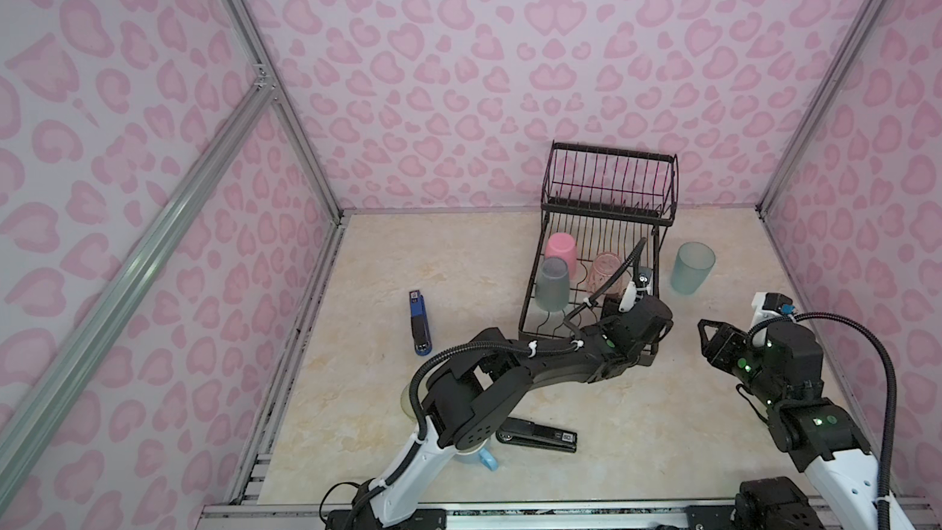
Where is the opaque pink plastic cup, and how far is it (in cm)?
(562, 245), 99.0 cm
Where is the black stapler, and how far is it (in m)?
(510, 429), 0.806 m
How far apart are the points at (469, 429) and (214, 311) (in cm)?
59.0
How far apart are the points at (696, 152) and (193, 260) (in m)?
1.089
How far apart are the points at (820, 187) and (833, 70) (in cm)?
25.7
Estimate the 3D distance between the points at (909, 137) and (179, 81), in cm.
126.2
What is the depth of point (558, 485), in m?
0.801
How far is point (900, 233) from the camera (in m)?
0.836
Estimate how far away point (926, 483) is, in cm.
78.3
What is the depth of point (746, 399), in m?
0.668
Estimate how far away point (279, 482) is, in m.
0.811
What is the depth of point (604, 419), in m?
0.871
